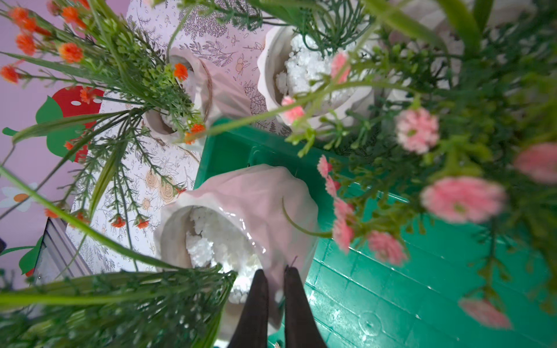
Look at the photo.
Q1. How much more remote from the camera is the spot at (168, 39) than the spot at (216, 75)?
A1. roughly 5 inches

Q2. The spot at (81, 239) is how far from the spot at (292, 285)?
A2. roughly 21 inches

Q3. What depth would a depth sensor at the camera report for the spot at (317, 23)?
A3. roughly 5 inches

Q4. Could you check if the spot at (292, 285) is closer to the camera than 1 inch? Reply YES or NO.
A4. NO

